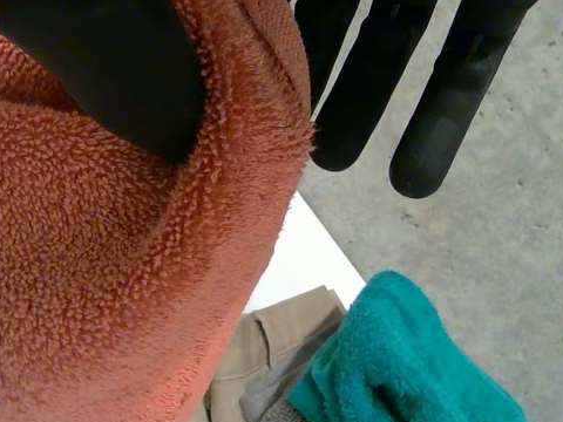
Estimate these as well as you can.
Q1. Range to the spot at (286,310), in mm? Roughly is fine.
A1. That's 363 mm.

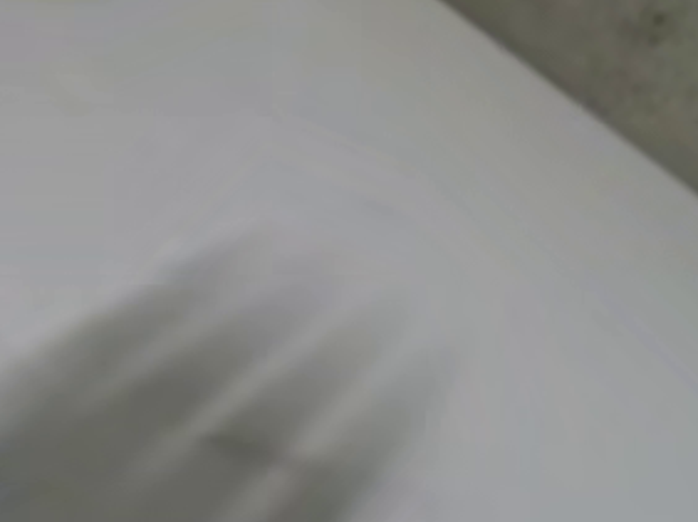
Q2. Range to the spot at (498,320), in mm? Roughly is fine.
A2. That's 400 mm.

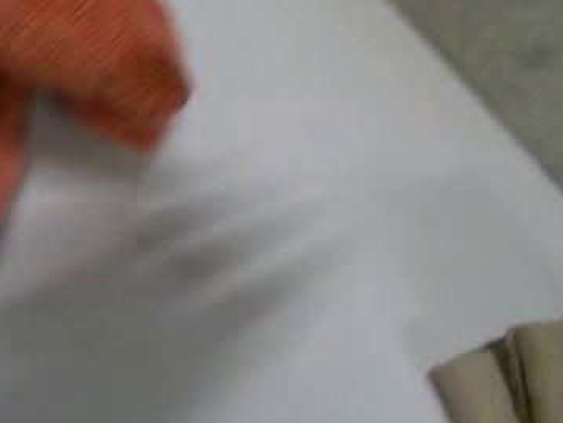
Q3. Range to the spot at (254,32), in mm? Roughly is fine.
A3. That's 437 mm.

